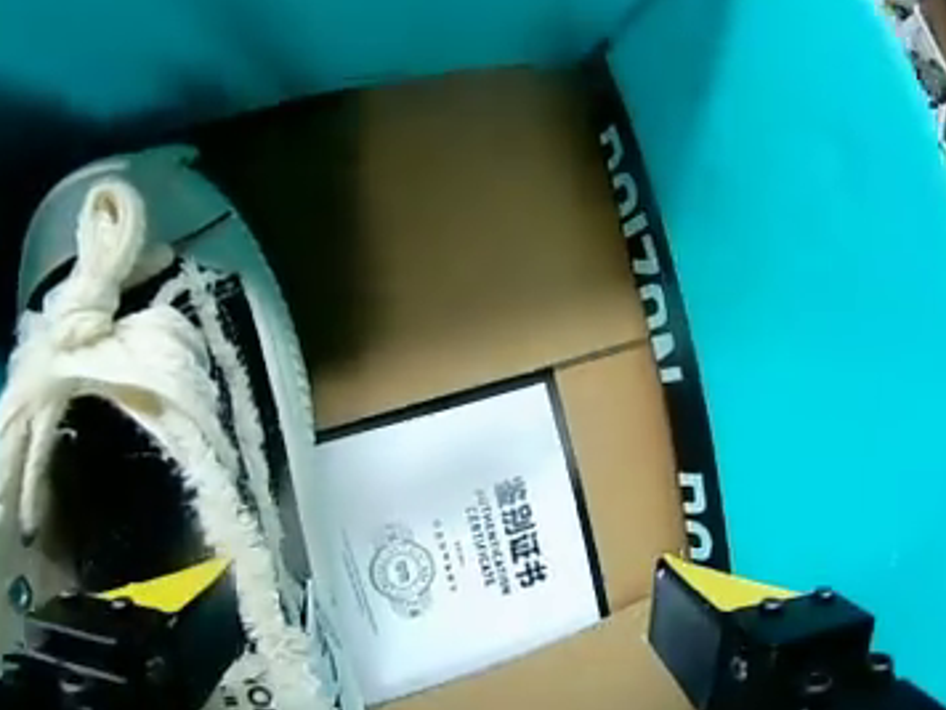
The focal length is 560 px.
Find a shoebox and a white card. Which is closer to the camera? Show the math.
Shoebox: at (769, 269), depth ≈ 16.7 cm
White card: at (453, 535), depth ≈ 21.9 cm
Comparison: 16.7 < 21.9
Answer: shoebox
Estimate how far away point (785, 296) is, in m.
0.163
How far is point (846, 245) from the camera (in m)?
0.134
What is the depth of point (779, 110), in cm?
14.3
